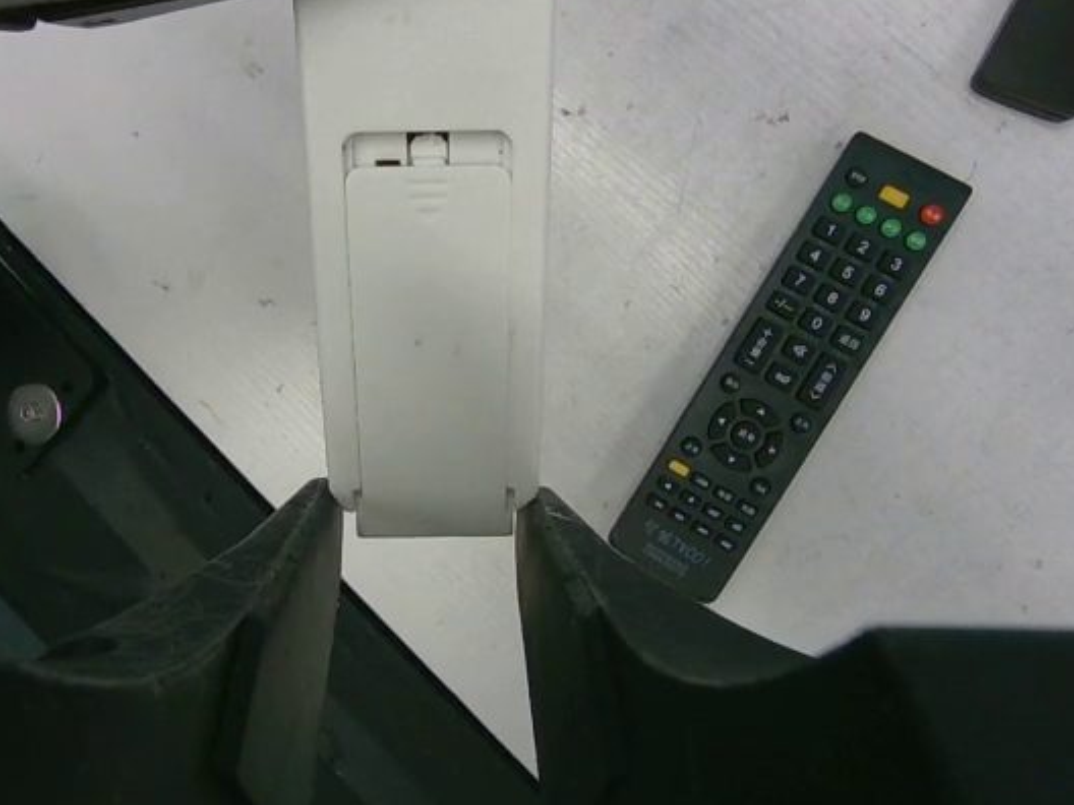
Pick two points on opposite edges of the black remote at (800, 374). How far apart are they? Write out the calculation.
Actual size ≈ 4.5 cm
Endpoints: (734, 333), (840, 398)
Apparent size = √((840 - 734)² + (398 - 333)²) = 124 px
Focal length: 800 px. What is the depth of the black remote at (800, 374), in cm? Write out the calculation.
Depth = focal length · actual size / apparent size = 800 · 4.5 / 124 = 29.0 cm
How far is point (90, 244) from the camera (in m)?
0.381
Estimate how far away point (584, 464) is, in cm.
33.6
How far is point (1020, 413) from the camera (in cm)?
30.0
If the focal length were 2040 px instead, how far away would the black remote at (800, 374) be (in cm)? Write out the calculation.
Depth = focal length · actual size / apparent size = 2040 · 4.5 / 124 = 74.0 cm
